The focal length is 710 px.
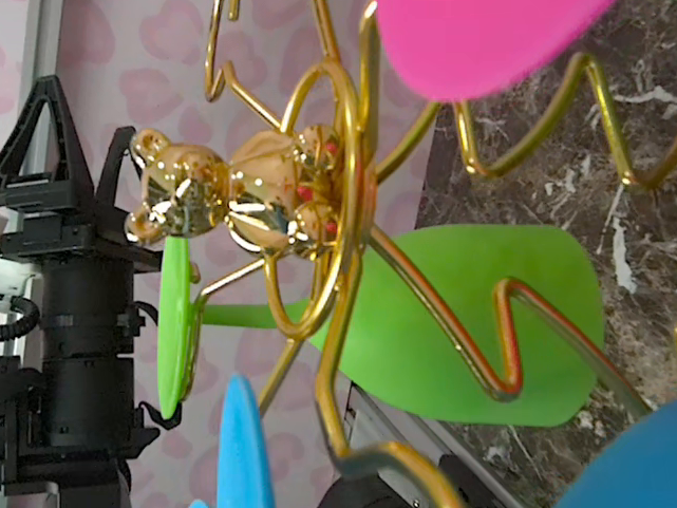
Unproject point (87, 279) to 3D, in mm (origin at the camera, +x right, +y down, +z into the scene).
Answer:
(-150, 14, 406)

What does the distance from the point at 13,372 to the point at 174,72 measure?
389 millimetres

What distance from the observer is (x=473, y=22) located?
0.084 metres

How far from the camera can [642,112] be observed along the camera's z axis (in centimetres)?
48.1

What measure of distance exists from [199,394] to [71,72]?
0.350 meters

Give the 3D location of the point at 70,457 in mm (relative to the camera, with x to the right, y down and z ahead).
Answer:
(-158, 111, 400)

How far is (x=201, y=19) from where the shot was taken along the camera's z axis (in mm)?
700

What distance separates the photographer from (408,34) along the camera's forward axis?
100mm

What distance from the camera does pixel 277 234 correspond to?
0.173 meters

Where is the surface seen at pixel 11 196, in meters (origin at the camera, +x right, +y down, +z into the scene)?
(-0.184, -0.030, 0.378)

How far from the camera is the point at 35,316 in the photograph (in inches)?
16.39

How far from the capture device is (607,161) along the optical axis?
0.504 m

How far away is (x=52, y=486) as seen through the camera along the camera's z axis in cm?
39.3

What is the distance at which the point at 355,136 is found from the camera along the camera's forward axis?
15.7cm
